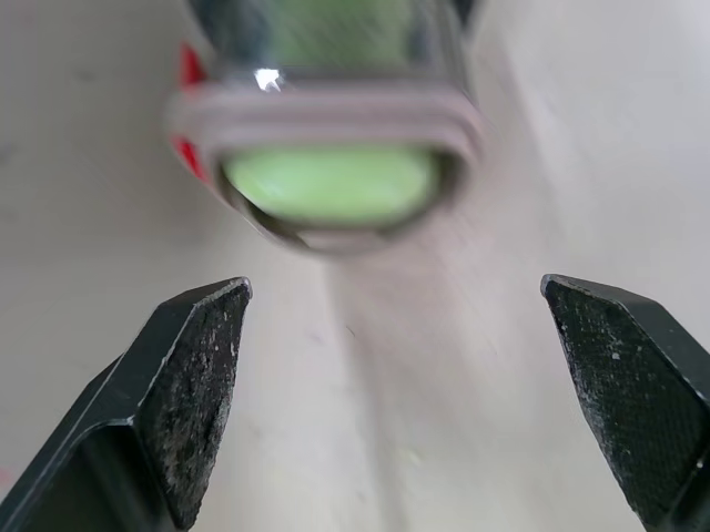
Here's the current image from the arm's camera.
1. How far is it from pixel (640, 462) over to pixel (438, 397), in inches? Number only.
2.9
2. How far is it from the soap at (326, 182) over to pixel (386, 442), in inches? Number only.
3.5
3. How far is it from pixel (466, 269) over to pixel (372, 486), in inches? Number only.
3.0
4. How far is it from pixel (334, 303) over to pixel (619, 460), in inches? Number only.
3.6
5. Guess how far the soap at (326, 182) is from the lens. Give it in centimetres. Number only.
8.9
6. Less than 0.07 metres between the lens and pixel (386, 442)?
no
